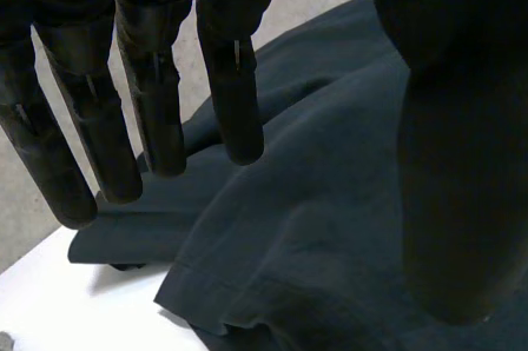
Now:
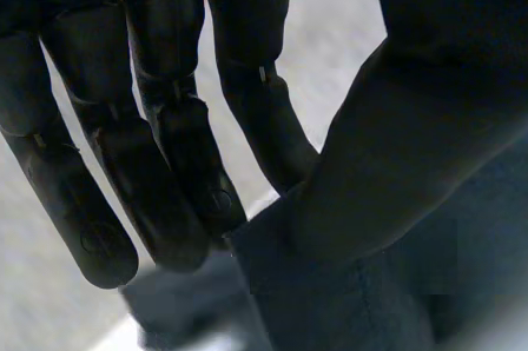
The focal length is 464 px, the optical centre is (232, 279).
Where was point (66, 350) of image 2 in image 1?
[22, 235]
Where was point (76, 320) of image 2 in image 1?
[31, 208]
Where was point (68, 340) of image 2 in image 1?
[24, 226]
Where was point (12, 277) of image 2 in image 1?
out of view
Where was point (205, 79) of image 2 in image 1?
out of view
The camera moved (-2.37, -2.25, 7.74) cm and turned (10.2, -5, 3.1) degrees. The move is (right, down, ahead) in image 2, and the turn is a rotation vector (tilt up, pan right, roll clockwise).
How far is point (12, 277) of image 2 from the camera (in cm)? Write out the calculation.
In image 1: out of view, so can't triangulate
Depth ≈ 57.9 cm
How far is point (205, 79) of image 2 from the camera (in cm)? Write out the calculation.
In image 1: out of view, so can't triangulate
Depth ≈ 66.4 cm
